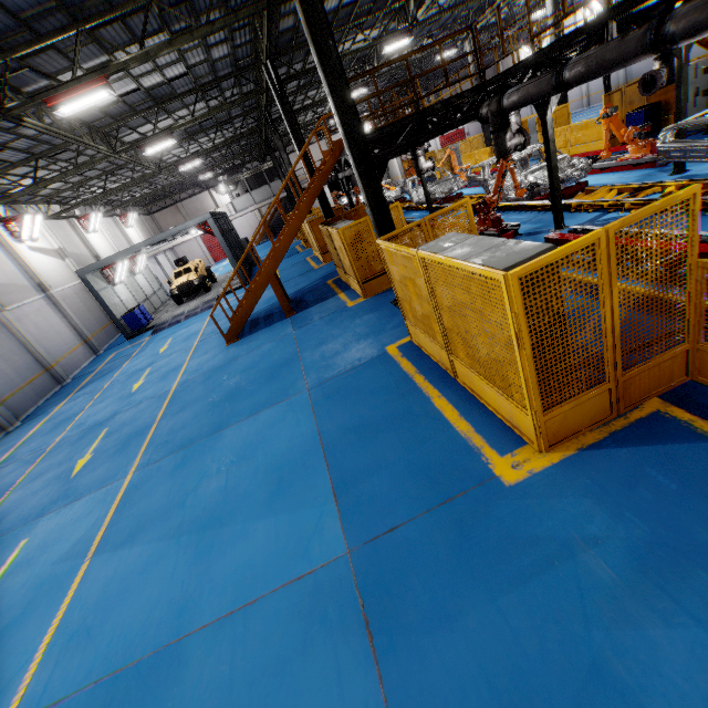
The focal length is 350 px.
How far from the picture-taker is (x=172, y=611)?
165 inches

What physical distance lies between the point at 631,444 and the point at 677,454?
37cm

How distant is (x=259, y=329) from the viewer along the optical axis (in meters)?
12.8

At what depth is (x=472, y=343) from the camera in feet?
15.1

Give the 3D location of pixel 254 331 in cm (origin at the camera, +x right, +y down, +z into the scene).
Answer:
(-358, -82, 1280)

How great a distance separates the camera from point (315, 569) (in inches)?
155

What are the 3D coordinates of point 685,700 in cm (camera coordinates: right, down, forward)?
(208, 218, 222)

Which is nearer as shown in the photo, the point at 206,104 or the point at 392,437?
the point at 392,437

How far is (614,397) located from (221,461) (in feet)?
20.0

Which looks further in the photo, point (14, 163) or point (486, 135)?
point (486, 135)

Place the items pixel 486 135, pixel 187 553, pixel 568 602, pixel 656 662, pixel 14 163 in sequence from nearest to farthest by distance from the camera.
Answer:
pixel 656 662
pixel 568 602
pixel 187 553
pixel 14 163
pixel 486 135

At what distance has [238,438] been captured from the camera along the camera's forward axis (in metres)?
6.93

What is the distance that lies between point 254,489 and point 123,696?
247cm

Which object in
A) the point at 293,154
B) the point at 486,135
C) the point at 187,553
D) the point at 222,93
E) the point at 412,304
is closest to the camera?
the point at 187,553

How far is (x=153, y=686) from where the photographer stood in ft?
11.6

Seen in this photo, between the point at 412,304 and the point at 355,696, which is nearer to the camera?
the point at 355,696

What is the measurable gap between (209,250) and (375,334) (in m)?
44.2

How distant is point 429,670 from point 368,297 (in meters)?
9.44

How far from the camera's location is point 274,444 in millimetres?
6301

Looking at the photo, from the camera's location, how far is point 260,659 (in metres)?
3.37

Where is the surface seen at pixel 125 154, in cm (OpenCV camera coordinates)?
(-1136, -993, 1761)

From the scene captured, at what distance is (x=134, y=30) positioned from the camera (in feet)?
33.7

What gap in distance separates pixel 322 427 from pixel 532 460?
336 centimetres
